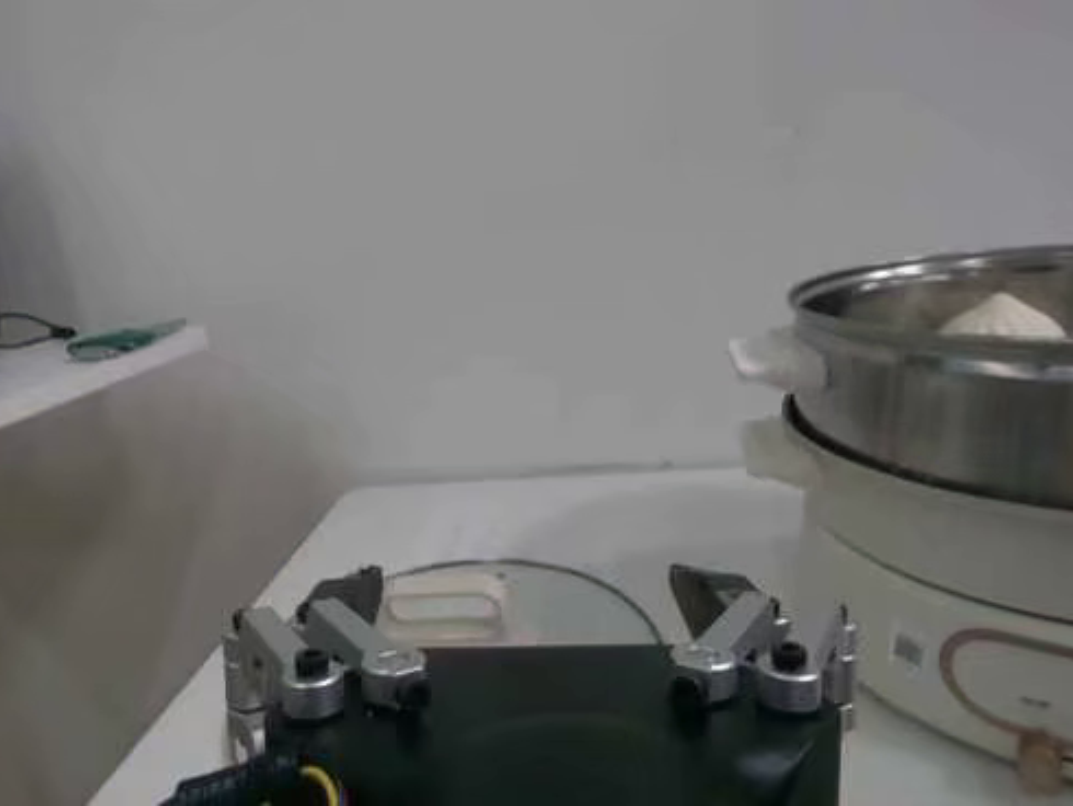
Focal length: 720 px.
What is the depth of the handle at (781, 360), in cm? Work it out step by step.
Real size: about 4.8 cm
Edges: (732, 360), (822, 360)
Apparent size = 822 - 732 = 90 px
Distance from the camera = focal length * real size / apparent size = 720 * 4.8 / 90 = 38.4 cm
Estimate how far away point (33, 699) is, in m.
1.008
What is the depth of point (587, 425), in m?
0.771
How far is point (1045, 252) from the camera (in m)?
0.496
